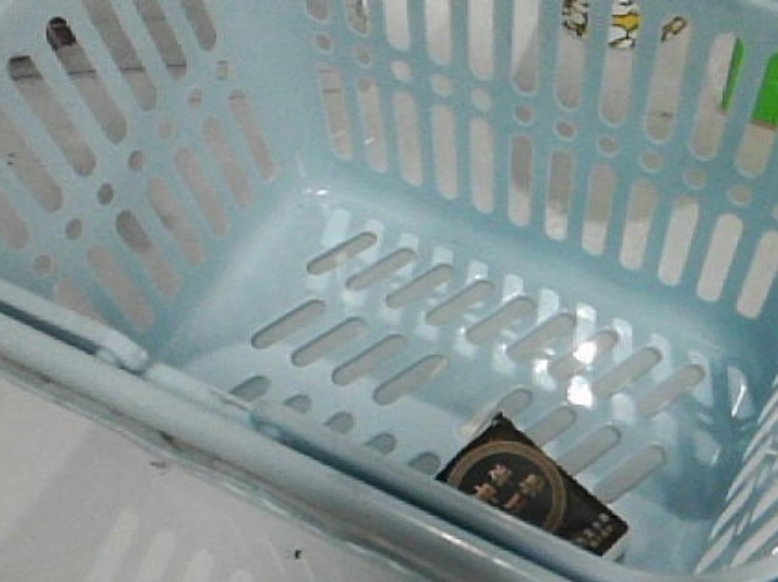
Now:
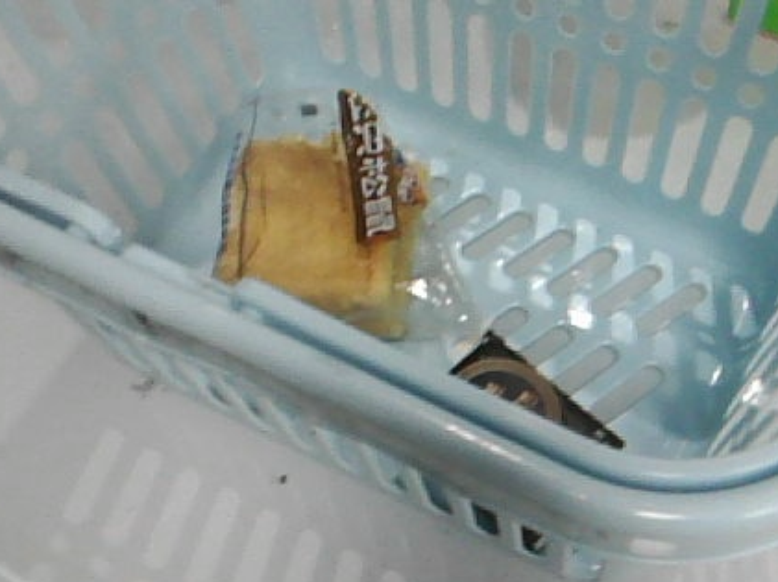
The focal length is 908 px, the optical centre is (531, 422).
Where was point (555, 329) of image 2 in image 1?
[558, 410]
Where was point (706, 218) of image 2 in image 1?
[702, 303]
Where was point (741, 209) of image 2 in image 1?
[736, 296]
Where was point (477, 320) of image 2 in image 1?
[483, 402]
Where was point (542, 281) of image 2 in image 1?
[545, 364]
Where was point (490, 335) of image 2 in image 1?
[498, 418]
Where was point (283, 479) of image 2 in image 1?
[297, 554]
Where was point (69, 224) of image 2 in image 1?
[98, 349]
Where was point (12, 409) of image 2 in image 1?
[31, 495]
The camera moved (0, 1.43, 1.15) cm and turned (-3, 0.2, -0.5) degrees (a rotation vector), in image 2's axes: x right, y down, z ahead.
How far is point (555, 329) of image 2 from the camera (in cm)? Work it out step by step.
Same point in image 1: (558, 410)
Lens distortion: small
With the camera's turn undone = (558, 410) rotated by (3, -0.2, 0.5) degrees = (555, 363)
Parallax in y = 363 - 329 = 34 px
Pixels from centre = 363 - 422 = -59 px
Depth = (focal length · move down - pixels from centre · move ahead) / parallax = (908 · 1.43 - (-59) · 1.15) / 34 = (1298.44 - (-67.85)) / 34 = 1366.29 / 34 = 40.2 cm
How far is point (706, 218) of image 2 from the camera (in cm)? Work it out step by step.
Same point in image 1: (702, 303)
Lens distortion: small
With the camera's turn undone = (702, 303) rotated by (3, -0.2, 0.5) degrees = (701, 256)
Parallax in y = 256 - 218 = 38 px
Pixels from centre = 256 - 422 = -166 px
Depth = (focal length · move down - pixels from centre · move ahead) / parallax = (908 · 1.43 - (-166) · 1.15) / 38 = (1298.44 - (-190.9)) / 38 = 1489.34 / 38 = 39.2 cm
